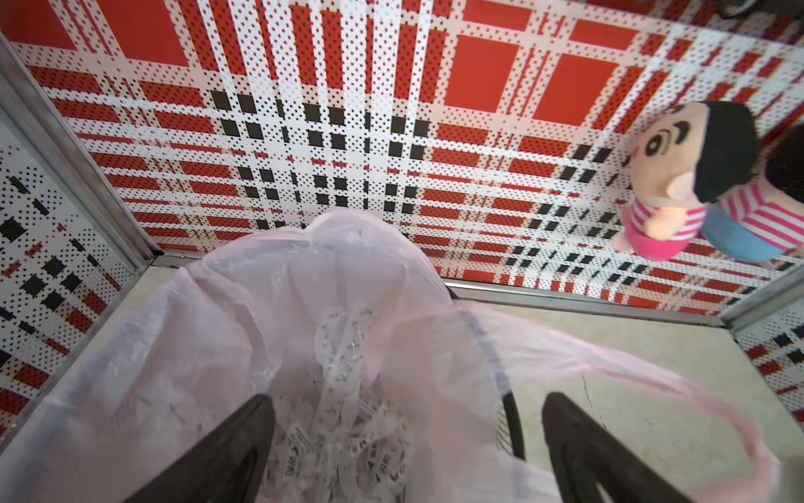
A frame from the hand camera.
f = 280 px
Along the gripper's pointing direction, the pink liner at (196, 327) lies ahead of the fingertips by 7.7 centimeters.
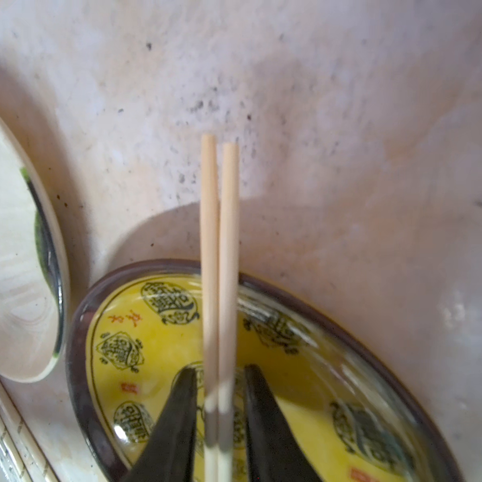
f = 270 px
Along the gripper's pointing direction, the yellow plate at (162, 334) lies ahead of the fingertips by 2.3 centimeters.
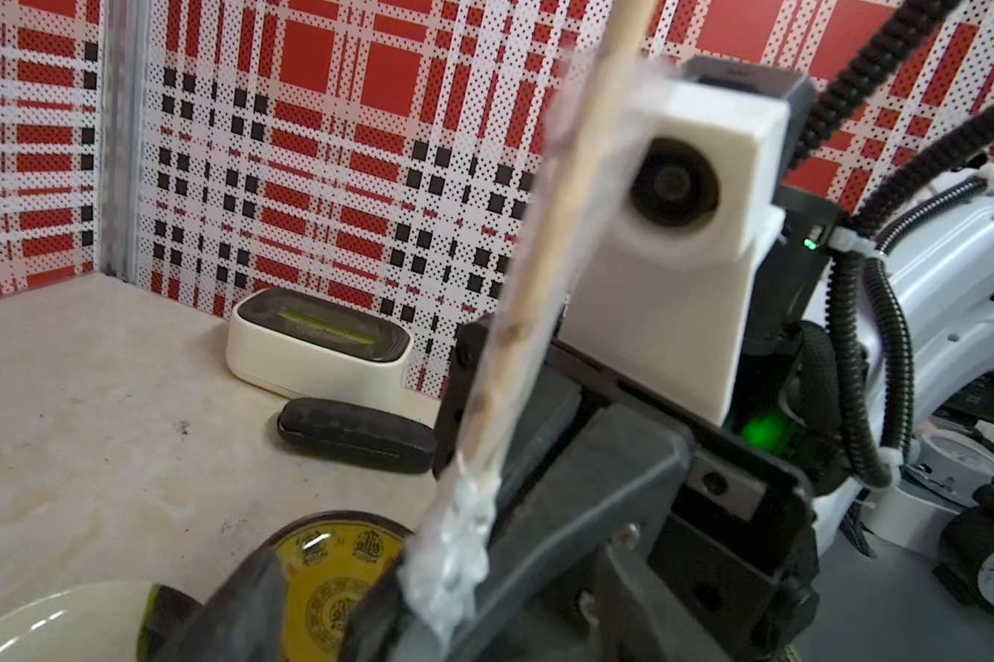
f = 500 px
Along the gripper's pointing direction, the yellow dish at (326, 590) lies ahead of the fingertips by 15.8 centimeters.
